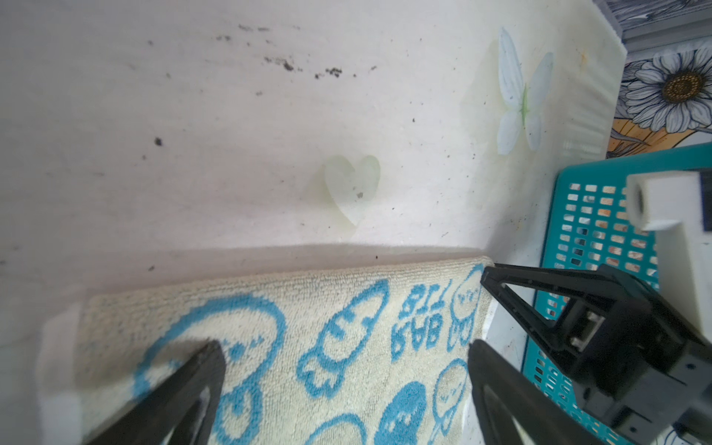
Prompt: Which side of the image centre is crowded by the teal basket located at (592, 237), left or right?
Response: right

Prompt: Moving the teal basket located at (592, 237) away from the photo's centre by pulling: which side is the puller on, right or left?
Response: right

